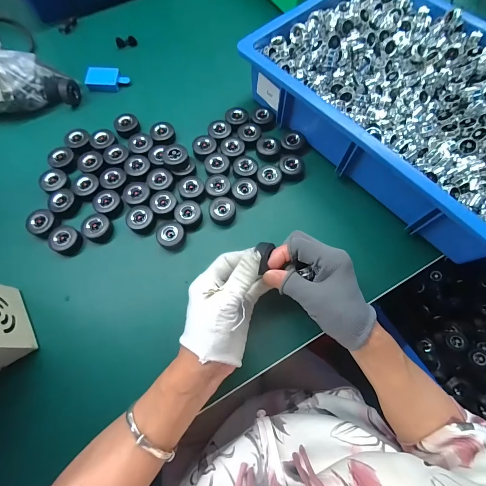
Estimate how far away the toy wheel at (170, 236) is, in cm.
39.4
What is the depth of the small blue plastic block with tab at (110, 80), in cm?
48.8
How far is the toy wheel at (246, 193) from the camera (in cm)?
41.8
